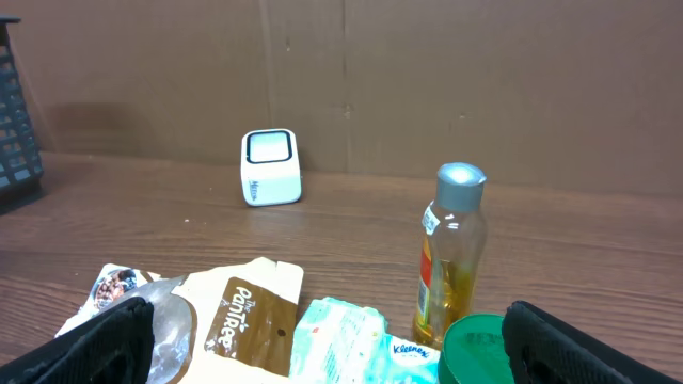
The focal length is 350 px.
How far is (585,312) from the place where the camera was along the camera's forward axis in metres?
0.329

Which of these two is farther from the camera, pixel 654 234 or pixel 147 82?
pixel 147 82

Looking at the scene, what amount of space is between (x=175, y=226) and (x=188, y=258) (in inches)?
3.64

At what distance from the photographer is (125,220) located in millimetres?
519

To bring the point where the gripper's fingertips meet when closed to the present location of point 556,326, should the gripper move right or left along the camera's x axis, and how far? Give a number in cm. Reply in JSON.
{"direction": "right", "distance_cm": 4.8}

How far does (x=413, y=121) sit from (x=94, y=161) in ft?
2.293

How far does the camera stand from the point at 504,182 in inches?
23.03

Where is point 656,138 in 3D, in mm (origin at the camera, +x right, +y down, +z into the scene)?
(463, -76, 498)

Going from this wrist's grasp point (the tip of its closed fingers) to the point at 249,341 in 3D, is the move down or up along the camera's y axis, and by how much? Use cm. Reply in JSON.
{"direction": "down", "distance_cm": 8.1}

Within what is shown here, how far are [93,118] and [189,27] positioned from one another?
13.81 inches

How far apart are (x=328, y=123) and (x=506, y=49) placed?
0.304 m

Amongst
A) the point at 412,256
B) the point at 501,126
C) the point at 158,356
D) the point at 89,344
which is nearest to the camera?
the point at 89,344

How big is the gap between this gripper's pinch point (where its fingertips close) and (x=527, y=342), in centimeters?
4.8

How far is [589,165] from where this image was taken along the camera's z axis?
53.8cm

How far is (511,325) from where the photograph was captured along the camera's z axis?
90 mm

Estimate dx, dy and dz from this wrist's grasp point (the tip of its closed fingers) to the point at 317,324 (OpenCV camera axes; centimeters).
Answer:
(-1.7, 7.7, 19.3)

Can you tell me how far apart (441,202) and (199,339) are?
20.2cm

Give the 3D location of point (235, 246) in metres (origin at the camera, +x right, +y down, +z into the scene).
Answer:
(-0.133, 0.074, 0.448)

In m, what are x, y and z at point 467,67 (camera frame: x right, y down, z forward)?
(0.198, -0.187, 0.527)

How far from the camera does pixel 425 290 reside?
0.271 meters

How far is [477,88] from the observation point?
535mm

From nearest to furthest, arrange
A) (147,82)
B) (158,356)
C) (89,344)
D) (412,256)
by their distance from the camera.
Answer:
1. (89,344)
2. (158,356)
3. (412,256)
4. (147,82)

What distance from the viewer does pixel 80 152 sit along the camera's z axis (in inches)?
32.71

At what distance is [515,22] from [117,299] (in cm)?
59.6

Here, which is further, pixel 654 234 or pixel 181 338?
pixel 654 234

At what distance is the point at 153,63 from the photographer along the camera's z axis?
67.4 cm

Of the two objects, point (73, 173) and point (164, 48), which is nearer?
point (164, 48)
